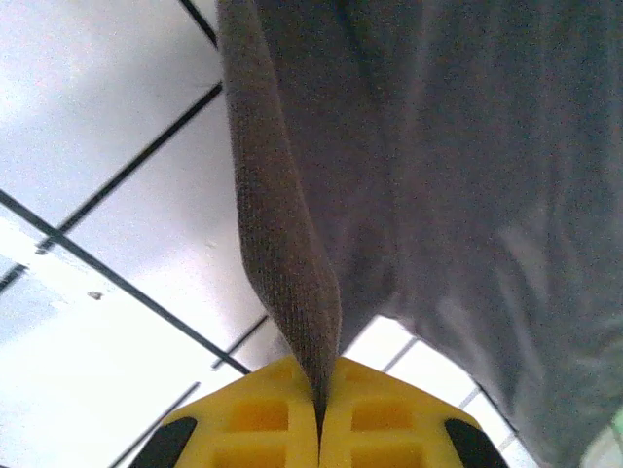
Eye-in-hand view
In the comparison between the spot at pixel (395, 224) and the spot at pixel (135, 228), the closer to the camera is the spot at pixel (135, 228).
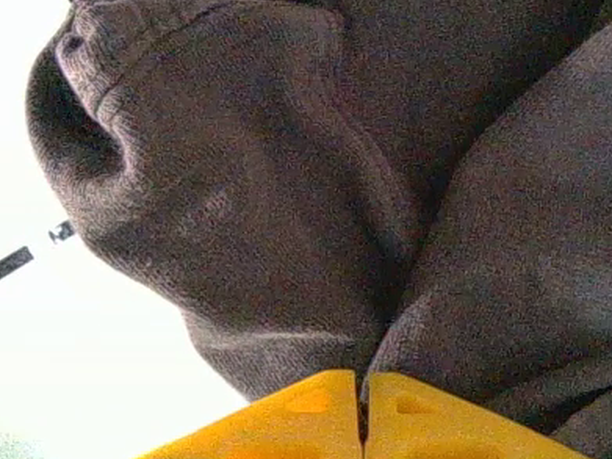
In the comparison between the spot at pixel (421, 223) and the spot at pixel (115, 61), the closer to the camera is the spot at pixel (115, 61).
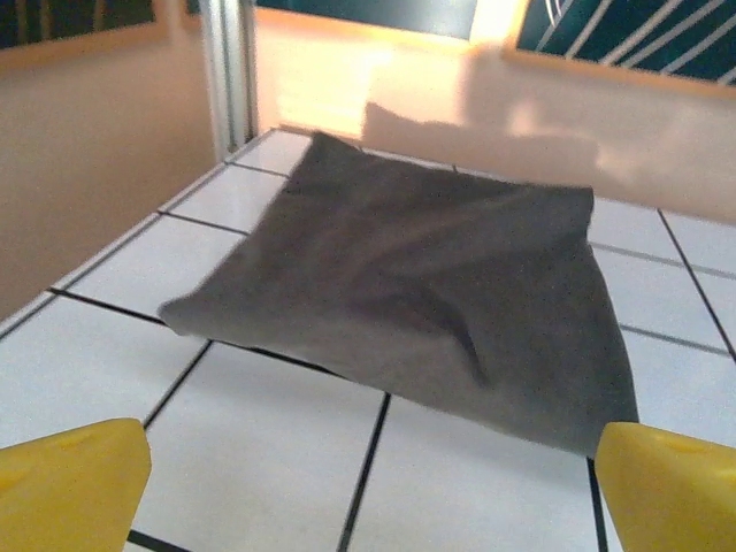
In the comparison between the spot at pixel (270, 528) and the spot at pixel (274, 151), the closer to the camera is the spot at pixel (270, 528).
